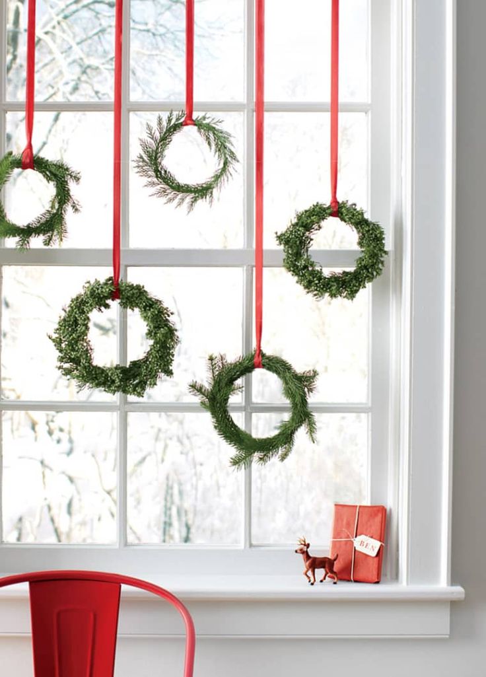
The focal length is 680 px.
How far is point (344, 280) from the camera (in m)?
1.750
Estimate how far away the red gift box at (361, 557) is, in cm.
181.2
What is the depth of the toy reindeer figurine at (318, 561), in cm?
176.8
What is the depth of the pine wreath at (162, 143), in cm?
179.2
